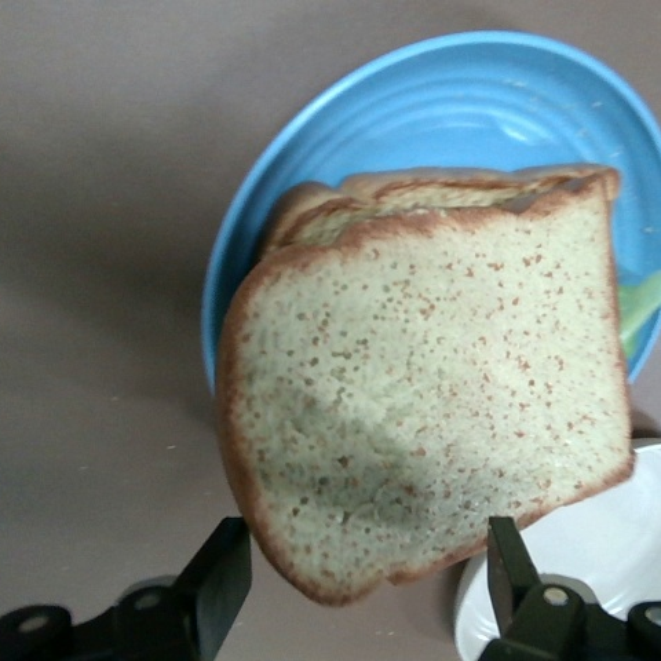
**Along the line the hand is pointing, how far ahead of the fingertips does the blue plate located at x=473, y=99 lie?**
3.2 centimetres

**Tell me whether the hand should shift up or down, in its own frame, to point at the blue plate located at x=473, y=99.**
up

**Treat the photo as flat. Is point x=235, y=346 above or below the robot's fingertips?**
above

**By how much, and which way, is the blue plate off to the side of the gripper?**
right 3.5 centimetres

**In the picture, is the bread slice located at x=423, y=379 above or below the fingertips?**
above

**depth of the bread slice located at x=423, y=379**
15.9 centimetres

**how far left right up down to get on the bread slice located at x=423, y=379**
right 1.7 centimetres, up 5.0 centimetres

